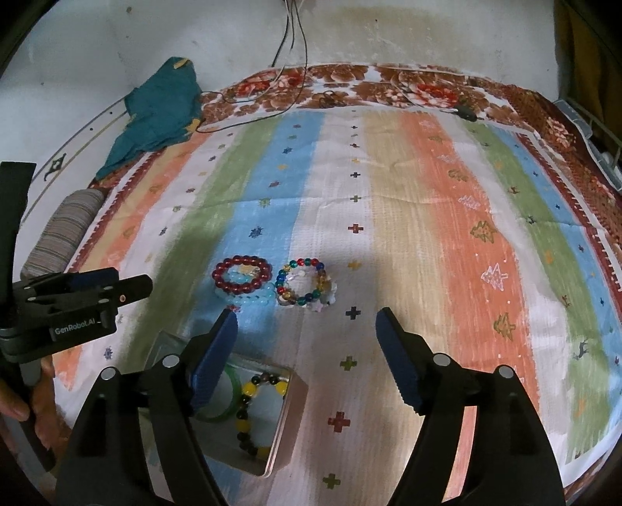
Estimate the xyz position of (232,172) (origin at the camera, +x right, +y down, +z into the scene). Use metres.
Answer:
(-0.159, -0.166, 0.447)

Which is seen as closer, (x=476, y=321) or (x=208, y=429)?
(x=208, y=429)

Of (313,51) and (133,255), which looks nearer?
(133,255)

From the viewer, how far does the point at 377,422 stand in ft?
0.55

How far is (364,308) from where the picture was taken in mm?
243

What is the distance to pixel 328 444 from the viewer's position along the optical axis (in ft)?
0.52

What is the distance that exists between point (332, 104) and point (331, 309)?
0.61m

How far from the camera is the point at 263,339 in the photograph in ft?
0.79

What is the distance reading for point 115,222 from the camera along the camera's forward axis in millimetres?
432

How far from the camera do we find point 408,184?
13.61 inches

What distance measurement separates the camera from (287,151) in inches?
18.16

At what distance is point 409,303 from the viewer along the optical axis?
0.779ft

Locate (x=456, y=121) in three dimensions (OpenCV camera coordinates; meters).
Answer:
(0.395, -0.360, 0.484)

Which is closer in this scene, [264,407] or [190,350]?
[190,350]

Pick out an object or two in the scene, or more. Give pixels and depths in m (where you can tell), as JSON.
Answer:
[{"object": "small open box", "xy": [287, 412], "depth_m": 0.142}, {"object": "yellow-and-dark bead bracelet", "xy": [256, 412]}]

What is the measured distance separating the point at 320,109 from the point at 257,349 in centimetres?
63.5

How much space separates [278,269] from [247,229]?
0.302ft

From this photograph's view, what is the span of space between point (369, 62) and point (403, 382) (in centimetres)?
97.3
